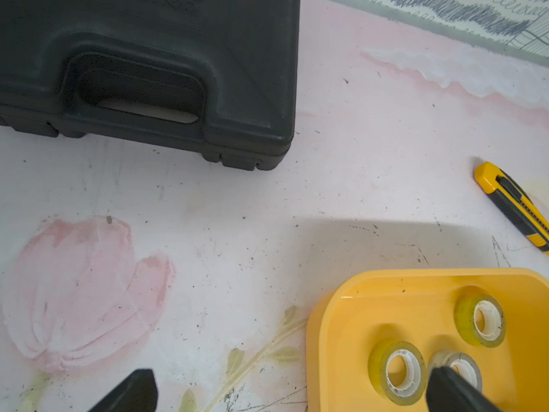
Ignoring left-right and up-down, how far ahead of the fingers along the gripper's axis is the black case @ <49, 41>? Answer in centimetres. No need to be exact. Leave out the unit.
16
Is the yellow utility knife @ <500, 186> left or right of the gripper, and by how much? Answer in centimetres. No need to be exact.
right 24
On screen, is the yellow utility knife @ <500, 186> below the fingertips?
no
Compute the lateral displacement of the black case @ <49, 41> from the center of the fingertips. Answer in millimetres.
left 159
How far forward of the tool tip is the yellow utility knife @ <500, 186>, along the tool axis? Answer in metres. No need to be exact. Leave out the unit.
0.26
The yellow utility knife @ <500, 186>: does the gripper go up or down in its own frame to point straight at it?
down
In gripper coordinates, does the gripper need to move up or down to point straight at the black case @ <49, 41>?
up
